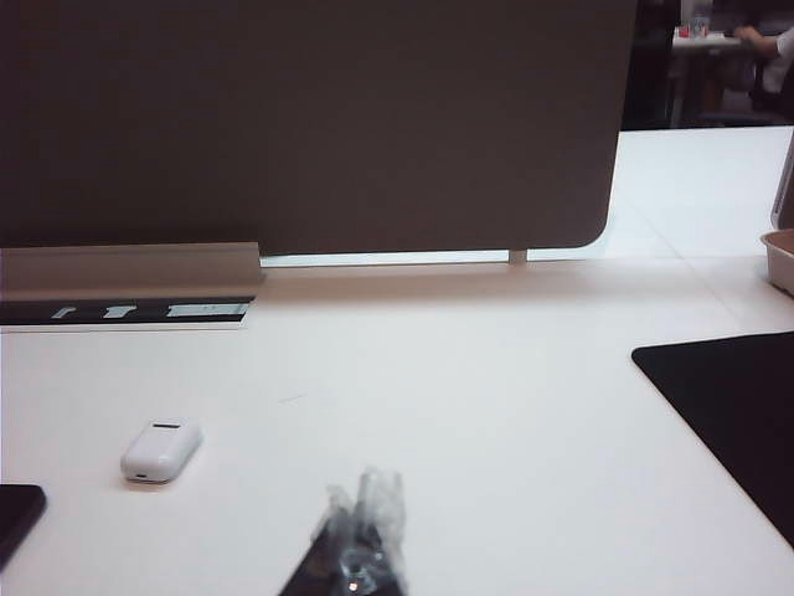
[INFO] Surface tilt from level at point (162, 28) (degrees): 88 degrees
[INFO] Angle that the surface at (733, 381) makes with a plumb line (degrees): 89 degrees
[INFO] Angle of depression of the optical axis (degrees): 27 degrees
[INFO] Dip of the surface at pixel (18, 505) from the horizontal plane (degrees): 2 degrees
